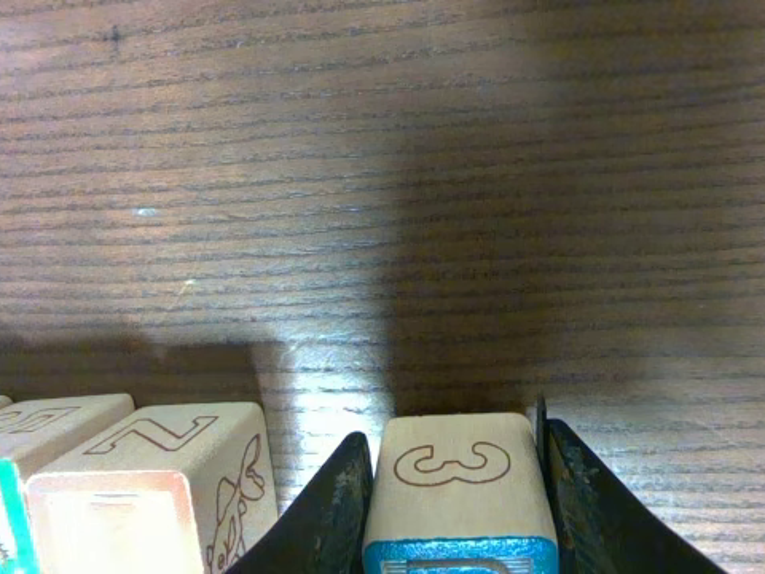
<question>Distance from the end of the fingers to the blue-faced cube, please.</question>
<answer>1.0 cm</answer>
